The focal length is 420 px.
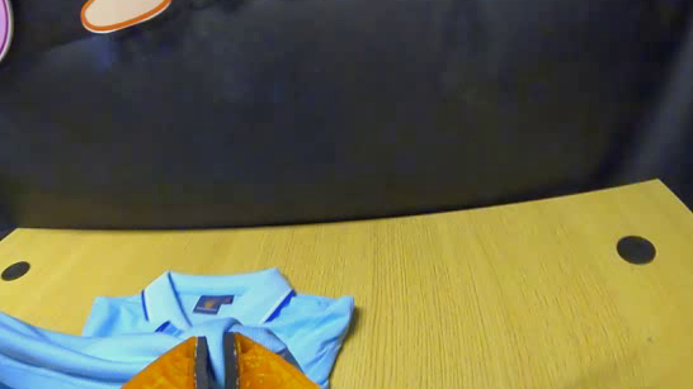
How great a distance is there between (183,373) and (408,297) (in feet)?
1.00

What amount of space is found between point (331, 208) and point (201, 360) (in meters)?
0.40

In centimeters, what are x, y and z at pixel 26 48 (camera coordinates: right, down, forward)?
(-38.8, -21.0, 35.9)

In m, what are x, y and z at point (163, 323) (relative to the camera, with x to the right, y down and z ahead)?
(-0.176, 0.154, 0.364)

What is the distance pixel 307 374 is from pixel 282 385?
21.8 centimetres

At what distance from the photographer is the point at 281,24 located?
0.39 meters

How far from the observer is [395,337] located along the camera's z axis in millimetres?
339

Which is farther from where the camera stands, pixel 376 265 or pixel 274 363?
pixel 376 265

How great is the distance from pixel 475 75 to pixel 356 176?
0.19 metres

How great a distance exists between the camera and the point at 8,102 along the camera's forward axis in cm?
38.2

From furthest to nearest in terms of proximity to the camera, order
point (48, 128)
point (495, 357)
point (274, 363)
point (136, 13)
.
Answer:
point (48, 128) → point (136, 13) → point (495, 357) → point (274, 363)

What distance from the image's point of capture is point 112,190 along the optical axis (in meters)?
0.50

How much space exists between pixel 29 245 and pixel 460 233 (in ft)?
2.09

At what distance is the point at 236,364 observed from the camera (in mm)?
115

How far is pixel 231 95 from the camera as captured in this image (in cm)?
42.5

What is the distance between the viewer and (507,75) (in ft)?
1.38

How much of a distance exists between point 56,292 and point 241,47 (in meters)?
0.42

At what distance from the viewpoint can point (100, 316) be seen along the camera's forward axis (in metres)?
0.36

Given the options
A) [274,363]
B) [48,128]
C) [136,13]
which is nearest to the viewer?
[274,363]

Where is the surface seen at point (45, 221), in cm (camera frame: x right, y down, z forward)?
(-45.9, 5.8, 50.3)

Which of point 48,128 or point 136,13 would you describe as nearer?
point 136,13

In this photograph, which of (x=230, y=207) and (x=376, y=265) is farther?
(x=230, y=207)

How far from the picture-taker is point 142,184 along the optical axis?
1.614 feet
